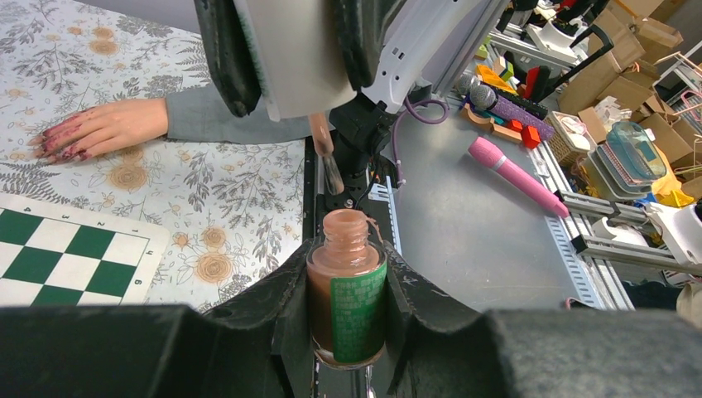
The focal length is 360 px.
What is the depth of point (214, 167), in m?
0.517
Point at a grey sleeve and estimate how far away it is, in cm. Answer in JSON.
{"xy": [203, 122], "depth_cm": 52.1}
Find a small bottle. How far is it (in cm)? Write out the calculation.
Position in the image: (347, 259)
Opposite edges: (346, 209), (346, 369)
Span in pixels = 369 - 209 = 160 px
Physical span ≈ 4.9 cm
Distance = focal length · physical span / span in pixels = 360 · 4.9 / 160 = 11.0 cm
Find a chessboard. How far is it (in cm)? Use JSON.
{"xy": [79, 254], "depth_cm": 38.8}
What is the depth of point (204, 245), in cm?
44.4
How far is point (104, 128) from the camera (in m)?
0.454
